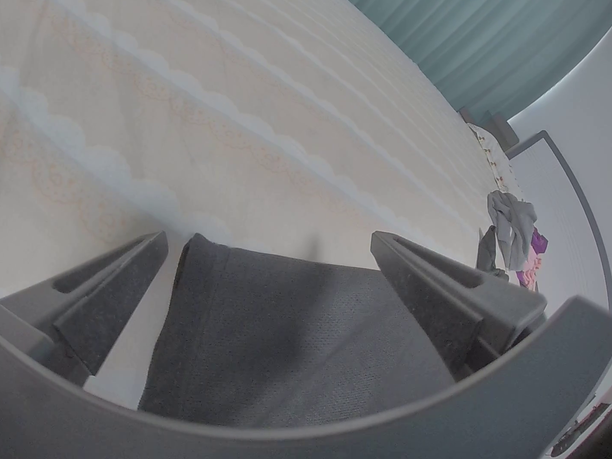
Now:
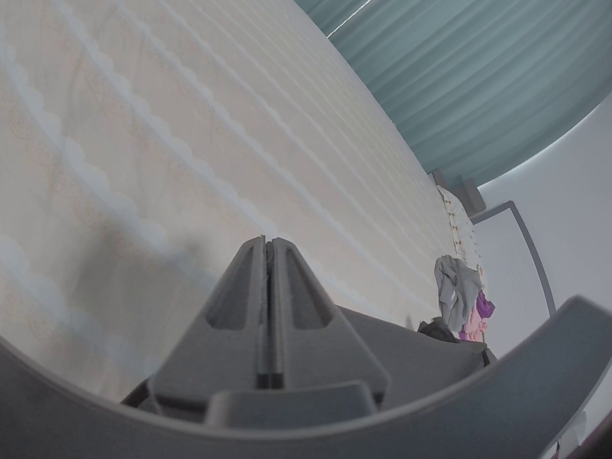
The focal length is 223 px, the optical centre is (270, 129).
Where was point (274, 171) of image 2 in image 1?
[311, 102]
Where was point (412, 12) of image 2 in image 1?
out of view
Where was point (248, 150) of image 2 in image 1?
[274, 80]
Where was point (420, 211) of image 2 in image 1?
[461, 147]
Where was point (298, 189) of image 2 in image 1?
[344, 123]
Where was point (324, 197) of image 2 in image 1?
[374, 132]
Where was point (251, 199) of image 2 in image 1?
[292, 137]
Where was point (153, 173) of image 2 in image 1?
[149, 114]
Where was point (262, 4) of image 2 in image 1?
out of view
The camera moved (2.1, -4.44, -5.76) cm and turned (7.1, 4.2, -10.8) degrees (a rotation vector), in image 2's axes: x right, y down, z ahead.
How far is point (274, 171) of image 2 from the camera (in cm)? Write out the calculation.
Same point in image 1: (311, 102)
Lens distortion: small
With the camera's turn undone = (311, 102) rotated by (-7.1, -4.2, 10.8) degrees = (296, 136)
Disparity in y = 136 - 171 = -35 px
Pixels from centre = 136 - 129 = 7 px
Depth = (focal length · move down - pixels from centre · move ahead) / disparity = (223 · (-4.44) - 7 · (-5.76)) / (-35) = (-990.12 - (-40.32)) / (-35) = -949.8 / (-35) = 27.1 cm
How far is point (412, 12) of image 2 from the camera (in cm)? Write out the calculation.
Same point in image 1: out of view, so can't triangulate
Depth by eye ≈ 109.9 cm
